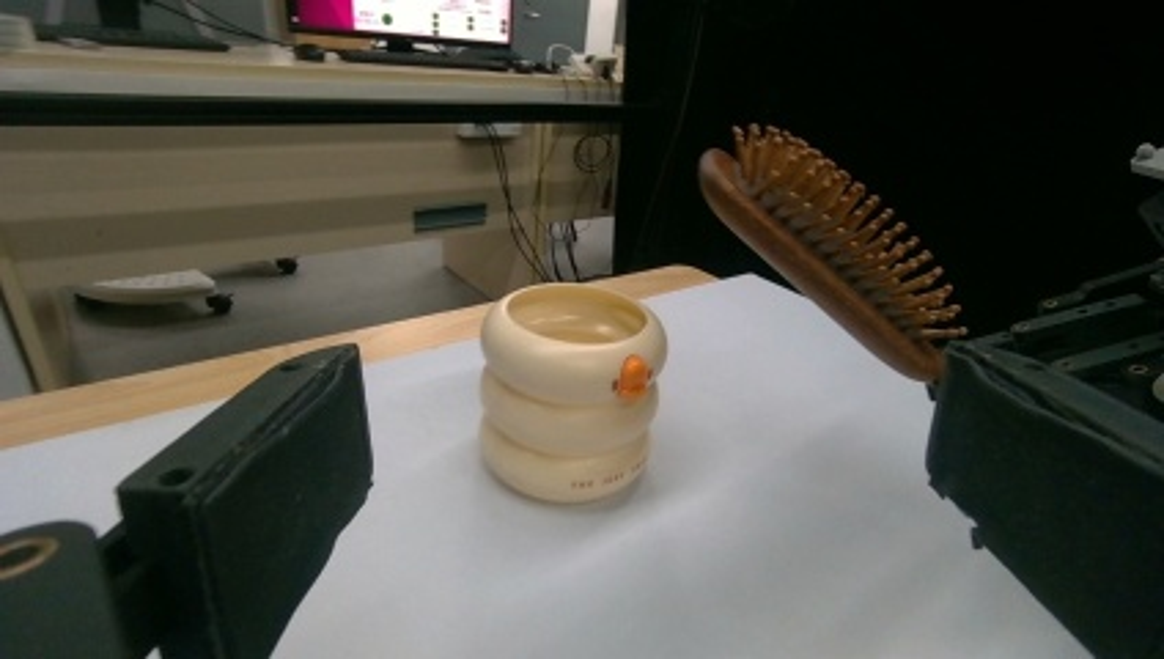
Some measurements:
Operator: To grasp the cup at (572, 394), what opening width is needed? No need to be exact. Write numbers in words.
Robot: Ninety-six millimetres
Operator: depth from camera for the small orange knob at (632, 377)
No need to be exact. Write numbers in words.
Robot: Two hundred ninety-six millimetres
